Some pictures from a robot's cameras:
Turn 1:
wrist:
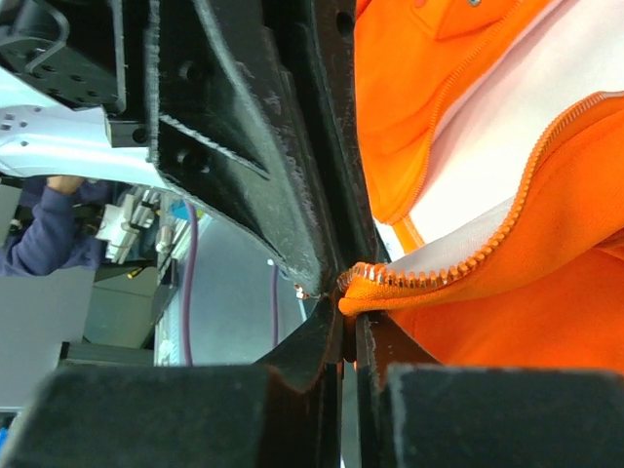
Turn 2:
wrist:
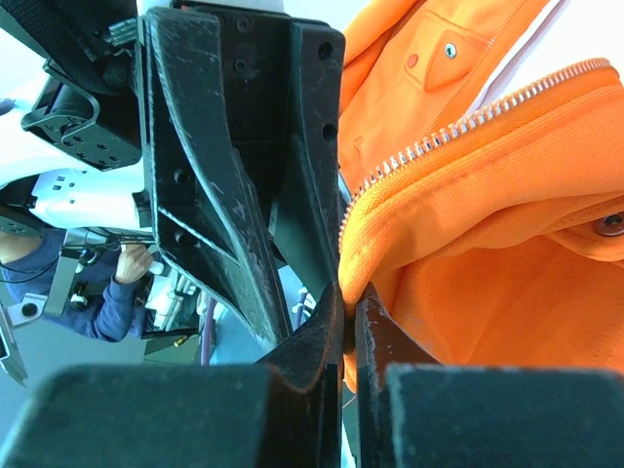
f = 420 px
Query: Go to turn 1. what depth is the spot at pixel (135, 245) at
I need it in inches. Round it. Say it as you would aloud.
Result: Fifty-five inches
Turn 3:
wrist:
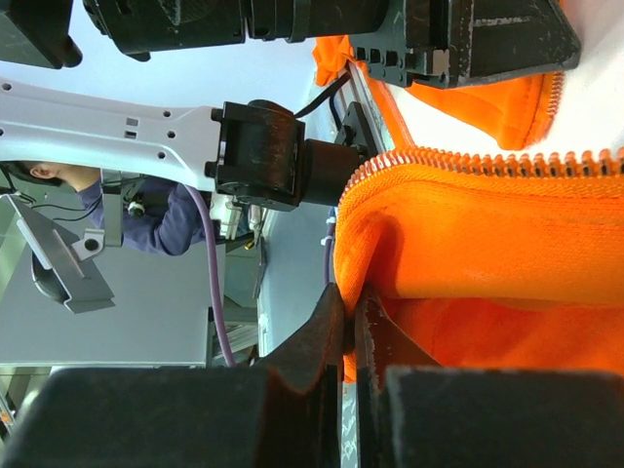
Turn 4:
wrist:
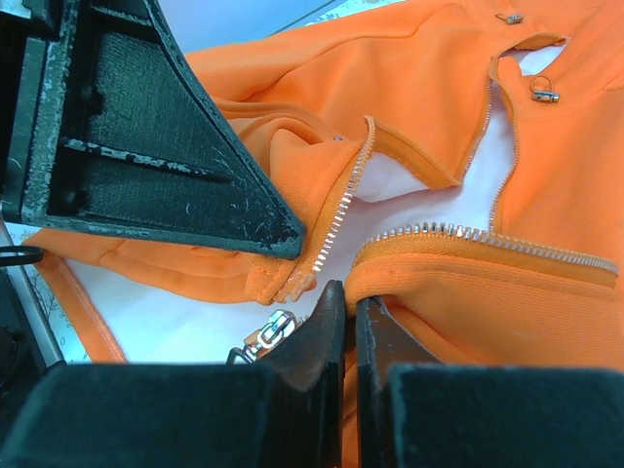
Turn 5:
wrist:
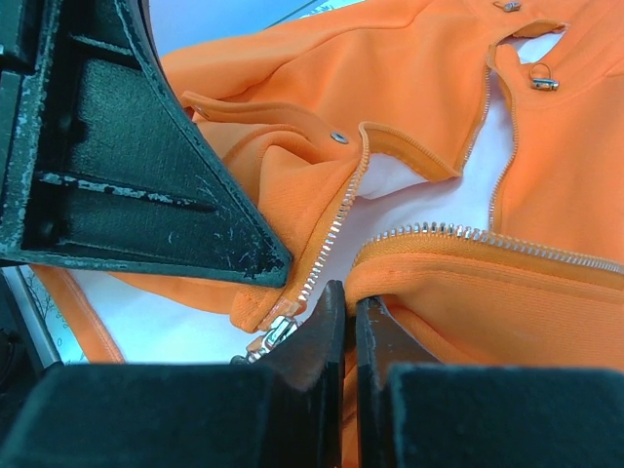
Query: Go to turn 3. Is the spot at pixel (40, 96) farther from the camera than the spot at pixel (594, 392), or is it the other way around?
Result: The spot at pixel (40, 96)
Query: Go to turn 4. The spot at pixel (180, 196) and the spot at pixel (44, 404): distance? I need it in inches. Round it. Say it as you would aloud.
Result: Four inches
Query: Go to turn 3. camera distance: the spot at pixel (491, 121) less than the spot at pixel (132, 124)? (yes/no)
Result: Yes
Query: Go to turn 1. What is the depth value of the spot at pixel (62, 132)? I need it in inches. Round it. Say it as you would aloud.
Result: Sixteen inches
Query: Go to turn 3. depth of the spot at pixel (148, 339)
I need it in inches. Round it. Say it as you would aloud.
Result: Eighty-seven inches
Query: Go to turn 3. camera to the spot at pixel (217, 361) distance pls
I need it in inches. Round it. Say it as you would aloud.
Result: Ninety-two inches
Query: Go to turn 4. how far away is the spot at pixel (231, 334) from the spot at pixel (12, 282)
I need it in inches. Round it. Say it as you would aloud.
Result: Nine inches
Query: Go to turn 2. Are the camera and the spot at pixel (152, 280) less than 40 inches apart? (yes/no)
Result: No
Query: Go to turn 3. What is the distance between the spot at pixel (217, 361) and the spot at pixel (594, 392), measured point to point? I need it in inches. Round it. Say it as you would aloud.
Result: Ninety-seven inches
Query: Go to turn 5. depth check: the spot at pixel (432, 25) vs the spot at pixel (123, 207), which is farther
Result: The spot at pixel (432, 25)
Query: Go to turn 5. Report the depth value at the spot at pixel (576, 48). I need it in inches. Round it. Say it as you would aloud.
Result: Fourteen inches
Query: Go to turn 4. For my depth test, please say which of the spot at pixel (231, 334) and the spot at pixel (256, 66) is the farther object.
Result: The spot at pixel (256, 66)
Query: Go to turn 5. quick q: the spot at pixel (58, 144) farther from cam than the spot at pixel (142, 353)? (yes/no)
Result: No
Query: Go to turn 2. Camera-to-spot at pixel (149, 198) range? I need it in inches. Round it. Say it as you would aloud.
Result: Eight inches
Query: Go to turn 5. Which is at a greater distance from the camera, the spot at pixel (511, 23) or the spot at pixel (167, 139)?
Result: The spot at pixel (511, 23)
